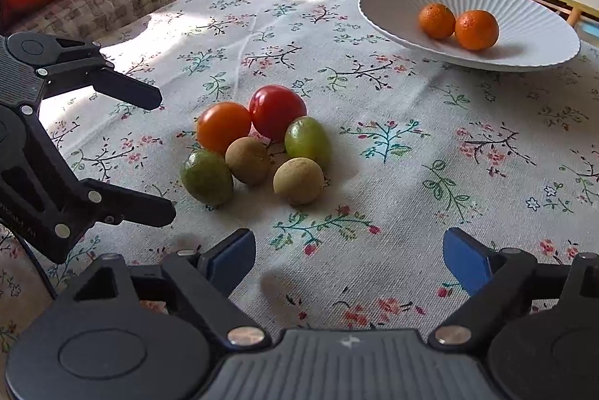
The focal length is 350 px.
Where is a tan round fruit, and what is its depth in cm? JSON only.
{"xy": [298, 181], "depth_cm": 17.7}
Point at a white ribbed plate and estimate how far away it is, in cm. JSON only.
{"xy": [534, 38], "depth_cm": 29.5}
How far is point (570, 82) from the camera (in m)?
0.29
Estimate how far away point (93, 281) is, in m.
0.07
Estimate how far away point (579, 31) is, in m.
0.96
